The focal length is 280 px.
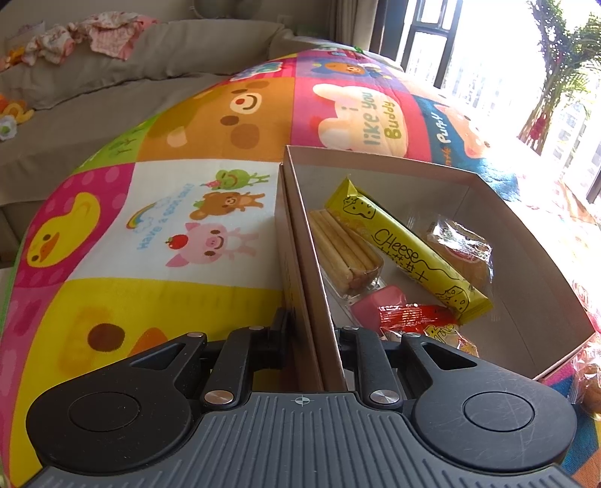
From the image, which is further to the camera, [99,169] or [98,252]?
[99,169]

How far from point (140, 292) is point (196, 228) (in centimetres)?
7.7

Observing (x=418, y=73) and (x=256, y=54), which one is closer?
(x=256, y=54)

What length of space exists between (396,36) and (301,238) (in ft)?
4.49

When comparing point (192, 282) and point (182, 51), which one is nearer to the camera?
point (192, 282)

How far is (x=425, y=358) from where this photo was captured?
0.07 metres

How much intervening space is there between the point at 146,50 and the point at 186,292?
124.0cm

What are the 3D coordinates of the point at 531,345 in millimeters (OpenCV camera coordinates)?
(183, 78, 158)

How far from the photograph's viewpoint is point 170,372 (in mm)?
66

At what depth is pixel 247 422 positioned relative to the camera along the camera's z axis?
5.1cm

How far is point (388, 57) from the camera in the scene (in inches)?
39.18

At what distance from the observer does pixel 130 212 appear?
0.893ft

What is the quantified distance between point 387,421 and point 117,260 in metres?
0.23

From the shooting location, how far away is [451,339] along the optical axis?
153 millimetres

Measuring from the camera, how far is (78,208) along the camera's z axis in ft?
0.91

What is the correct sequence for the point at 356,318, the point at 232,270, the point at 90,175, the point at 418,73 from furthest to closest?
the point at 418,73 → the point at 90,175 → the point at 232,270 → the point at 356,318

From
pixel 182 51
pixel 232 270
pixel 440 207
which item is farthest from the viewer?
pixel 182 51

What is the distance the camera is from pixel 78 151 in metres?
0.52

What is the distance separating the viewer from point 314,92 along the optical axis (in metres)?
0.36

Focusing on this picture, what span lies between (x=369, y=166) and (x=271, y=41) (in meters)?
1.15

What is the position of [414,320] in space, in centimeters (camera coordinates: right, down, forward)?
(7.0, 4.5, 16.1)

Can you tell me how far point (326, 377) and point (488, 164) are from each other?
1.491ft

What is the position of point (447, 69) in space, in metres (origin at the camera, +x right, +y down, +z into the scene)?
(1.553, -1.900, 2.248)
